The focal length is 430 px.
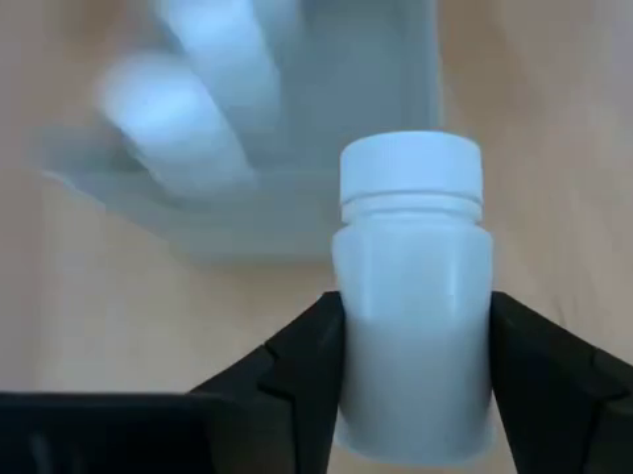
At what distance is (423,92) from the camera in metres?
0.25

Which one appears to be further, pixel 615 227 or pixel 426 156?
pixel 615 227

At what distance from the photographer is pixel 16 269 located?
0.23 metres

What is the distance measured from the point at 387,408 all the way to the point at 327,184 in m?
0.15

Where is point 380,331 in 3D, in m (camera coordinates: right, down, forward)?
(0.014, 0.021, 0.093)

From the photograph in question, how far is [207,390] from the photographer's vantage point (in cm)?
6.4

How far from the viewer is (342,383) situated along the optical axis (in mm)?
98

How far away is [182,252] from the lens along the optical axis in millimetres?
226

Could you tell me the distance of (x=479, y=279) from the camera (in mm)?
94

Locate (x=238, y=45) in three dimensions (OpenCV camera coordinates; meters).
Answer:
(-0.036, -0.089, 0.202)

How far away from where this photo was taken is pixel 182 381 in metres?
0.20

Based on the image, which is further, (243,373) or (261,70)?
(261,70)

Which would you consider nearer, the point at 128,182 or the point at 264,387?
the point at 264,387

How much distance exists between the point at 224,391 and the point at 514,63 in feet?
0.87

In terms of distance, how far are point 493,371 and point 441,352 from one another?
1.3 centimetres

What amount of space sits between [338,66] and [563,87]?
0.448ft

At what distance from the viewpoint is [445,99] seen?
0.25m
